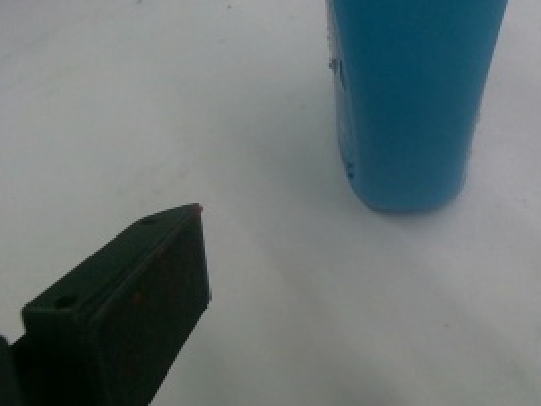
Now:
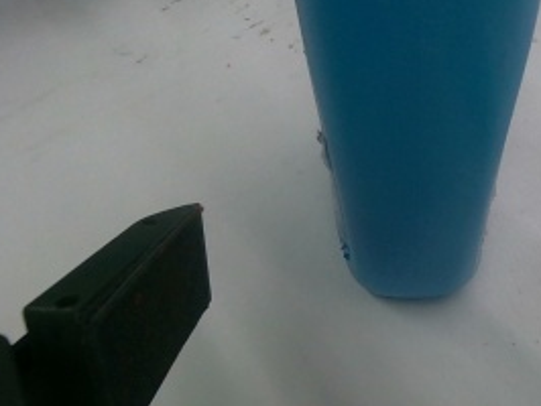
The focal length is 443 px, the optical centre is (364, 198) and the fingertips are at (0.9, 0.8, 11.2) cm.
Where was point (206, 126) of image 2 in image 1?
[211, 67]
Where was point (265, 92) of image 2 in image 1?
[266, 35]
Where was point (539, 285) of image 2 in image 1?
[516, 200]
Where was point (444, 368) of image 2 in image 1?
[437, 282]
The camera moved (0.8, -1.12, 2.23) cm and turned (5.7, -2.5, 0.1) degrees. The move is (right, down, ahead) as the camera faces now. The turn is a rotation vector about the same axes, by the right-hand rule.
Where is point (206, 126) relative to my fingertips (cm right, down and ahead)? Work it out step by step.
In image 1: (211, 67)
Lens distortion: small
Corrected for the turn = (211, 67) rotated by (-5.7, 2.5, -0.1) degrees = (235, 115)
Parallax in x = 235 - 206 = 29 px
Pixels from centre = 235 - 364 = -129 px
Depth = (focal length * move right - pixels from centre * move ahead) / parallax = (443 * 0.8 - (-129) * 2.23) / 29 = (354.4 - (-287.67)) / 29 = 642.07 / 29 = 22.1 cm
Right of the camera = (x - centre x) * depth / focal length = (206 - 364) * 22.1 / 443 = -7.9 cm
Down from the camera = (y - centre y) * depth / focal length = (126 - 198) * 22.1 / 443 = -3.6 cm
Offset = (right, down, depth) - fingertips = (-7.9, -3.6, 22.1) - (0.9, 0.8, 11.2) = (-8.8, -4.4, 10.9) cm
Between the fingers? no
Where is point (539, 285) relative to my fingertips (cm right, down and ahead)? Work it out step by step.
In image 1: (516, 200)
Lens distortion: small
Corrected for the turn = (516, 200) rotated by (-5.7, 2.5, -0.1) degrees = (539, 244)
Parallax in y = 244 - 285 = -41 px
Pixels from centre = 244 - 198 = 46 px
Depth = (focal length * move down - pixels from centre * move ahead) / parallax = (443 * (-1.12) - 46 * 2.23) / (-41) = (-496.16 - 102.58) / (-41) = -598.74 / (-41) = 14.6 cm
Right of the camera = (x - centre x) * depth / focal length = (539 - 364) * 14.6 / 443 = 5.8 cm
Down from the camera = (y - centre y) * depth / focal length = (285 - 198) * 14.6 / 443 = 2.9 cm
Offset = (right, down, depth) - fingertips = (5.8, 2.9, 14.6) - (0.9, 0.8, 11.2) = (4.9, 2.1, 3.4) cm
Between the fingers? no
